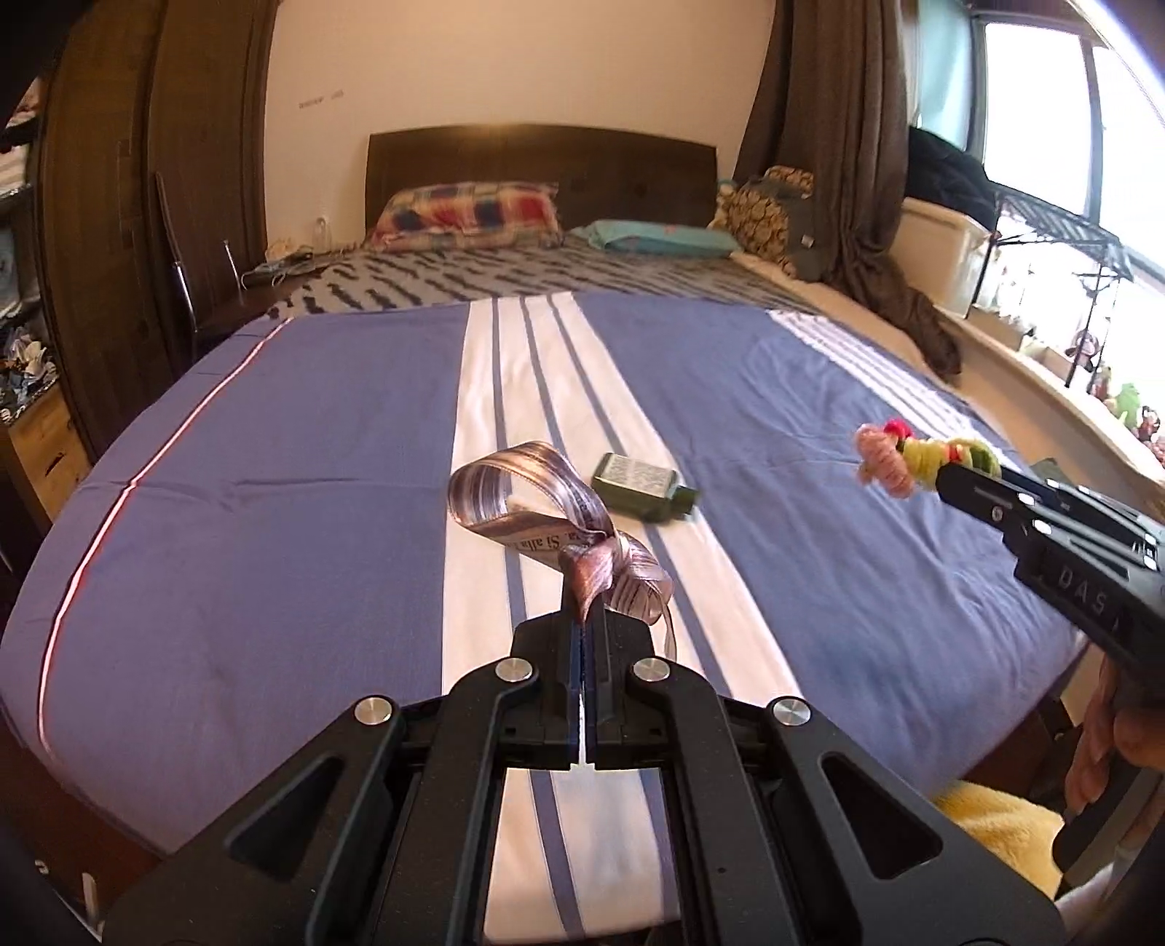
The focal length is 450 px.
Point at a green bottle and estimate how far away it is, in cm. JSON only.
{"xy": [633, 487], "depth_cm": 33.2}
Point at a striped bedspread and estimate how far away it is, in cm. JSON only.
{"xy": [261, 563], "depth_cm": 26.7}
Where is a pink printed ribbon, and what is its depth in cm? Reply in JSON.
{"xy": [601, 559], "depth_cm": 11.3}
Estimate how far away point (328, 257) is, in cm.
139.4
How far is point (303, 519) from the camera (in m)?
0.309
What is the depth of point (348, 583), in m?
0.267
